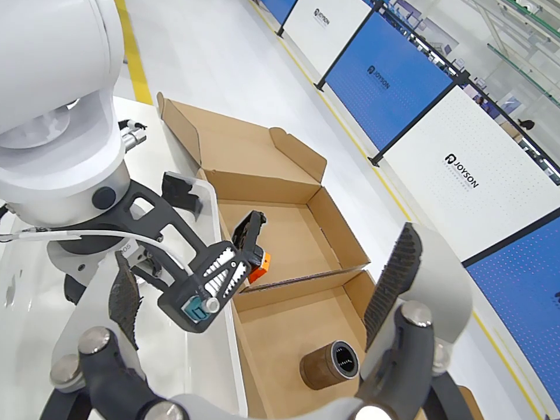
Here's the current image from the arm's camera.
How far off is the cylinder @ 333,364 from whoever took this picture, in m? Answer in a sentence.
In camera coordinates, the cylinder @ 333,364 has a depth of 0.360 m.
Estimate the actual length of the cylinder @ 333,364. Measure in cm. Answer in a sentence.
Based on the photo, the length of the cylinder @ 333,364 is estimated at 8.3 cm.
